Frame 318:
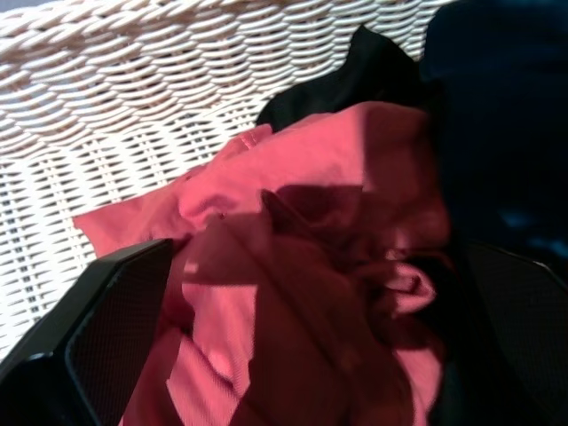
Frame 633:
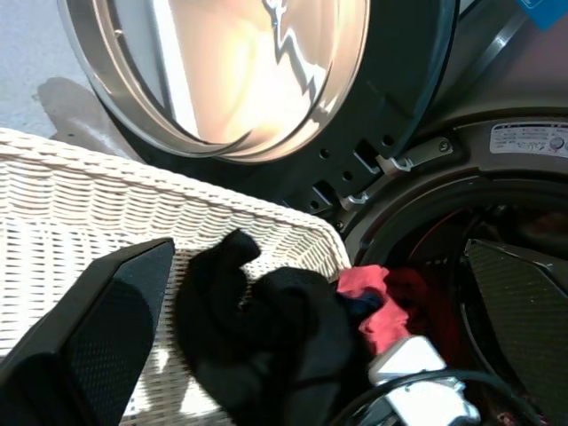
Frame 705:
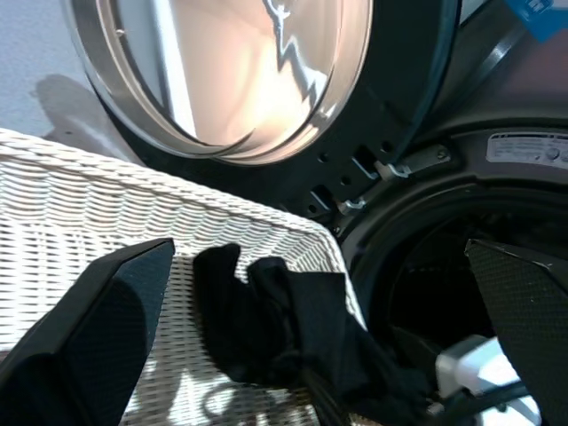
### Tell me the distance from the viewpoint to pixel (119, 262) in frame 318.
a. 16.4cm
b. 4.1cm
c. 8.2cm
c. 8.2cm

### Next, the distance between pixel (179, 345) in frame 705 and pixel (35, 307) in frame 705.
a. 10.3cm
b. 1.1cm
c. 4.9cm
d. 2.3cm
a. 10.3cm

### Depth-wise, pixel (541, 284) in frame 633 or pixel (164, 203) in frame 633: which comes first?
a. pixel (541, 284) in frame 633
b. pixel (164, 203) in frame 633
a. pixel (541, 284) in frame 633

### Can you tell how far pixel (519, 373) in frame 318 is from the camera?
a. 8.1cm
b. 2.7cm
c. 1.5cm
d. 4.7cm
a. 8.1cm

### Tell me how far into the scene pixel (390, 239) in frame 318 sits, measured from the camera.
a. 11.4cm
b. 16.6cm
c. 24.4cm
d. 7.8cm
a. 11.4cm

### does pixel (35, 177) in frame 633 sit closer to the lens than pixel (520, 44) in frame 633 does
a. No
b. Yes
b. Yes

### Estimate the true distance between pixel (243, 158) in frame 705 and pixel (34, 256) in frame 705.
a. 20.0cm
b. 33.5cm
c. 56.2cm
a. 20.0cm

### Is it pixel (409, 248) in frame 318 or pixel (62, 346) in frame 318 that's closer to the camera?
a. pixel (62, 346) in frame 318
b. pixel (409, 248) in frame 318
a. pixel (62, 346) in frame 318

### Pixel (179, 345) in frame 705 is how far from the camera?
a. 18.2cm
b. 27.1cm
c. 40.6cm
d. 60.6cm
b. 27.1cm

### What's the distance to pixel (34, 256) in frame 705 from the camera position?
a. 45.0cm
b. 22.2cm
b. 22.2cm

